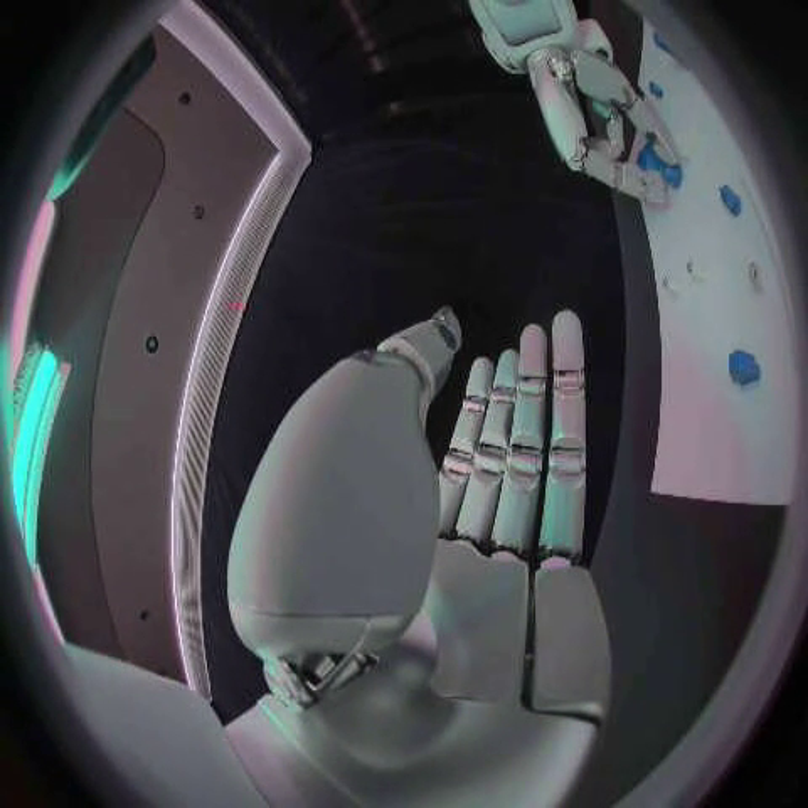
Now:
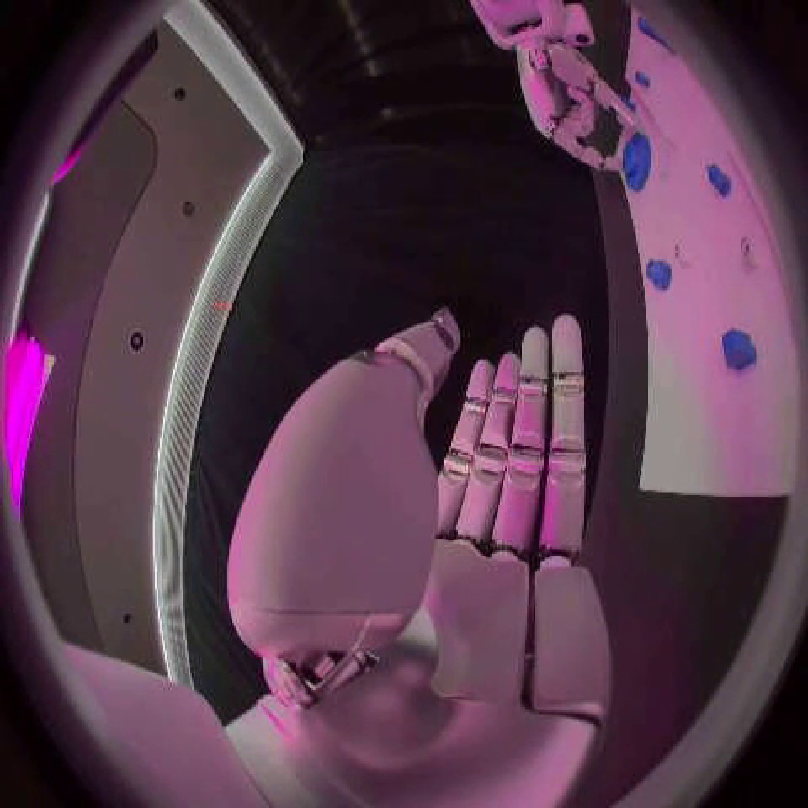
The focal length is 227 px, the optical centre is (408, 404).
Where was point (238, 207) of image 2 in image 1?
[247, 208]
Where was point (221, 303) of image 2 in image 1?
[234, 304]
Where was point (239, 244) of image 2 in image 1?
[250, 245]
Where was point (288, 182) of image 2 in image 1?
[297, 181]
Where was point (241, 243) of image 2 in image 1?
[252, 243]
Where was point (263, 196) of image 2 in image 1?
[272, 195]
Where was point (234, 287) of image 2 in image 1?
[246, 287]
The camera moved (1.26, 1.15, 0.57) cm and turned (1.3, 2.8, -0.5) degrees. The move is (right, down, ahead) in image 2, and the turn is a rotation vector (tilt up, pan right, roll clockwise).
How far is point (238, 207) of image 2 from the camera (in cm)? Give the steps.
Same point in image 1: (247, 208)
Lens distortion: too large to triangulate
Depth by eye ≈ 84.2 cm
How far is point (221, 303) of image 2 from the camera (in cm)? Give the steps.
Same point in image 1: (234, 304)
Lens distortion: too large to triangulate
Depth by eye ≈ 85.6 cm
